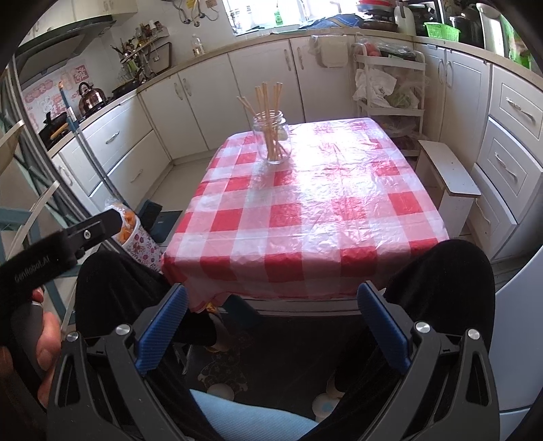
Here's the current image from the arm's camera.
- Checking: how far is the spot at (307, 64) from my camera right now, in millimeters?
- 896 millimeters, roughly.
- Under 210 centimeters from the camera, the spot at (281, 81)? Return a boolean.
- true
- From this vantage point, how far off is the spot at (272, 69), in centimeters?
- The camera is 95.0 centimeters from the spot at (272, 69).
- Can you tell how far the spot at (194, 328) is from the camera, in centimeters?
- Roughly 45.4 centimeters.
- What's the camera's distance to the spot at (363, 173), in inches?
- The camera is 15.5 inches from the spot at (363, 173).
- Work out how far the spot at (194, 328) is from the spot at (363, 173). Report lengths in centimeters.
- They're about 53.2 centimeters apart.
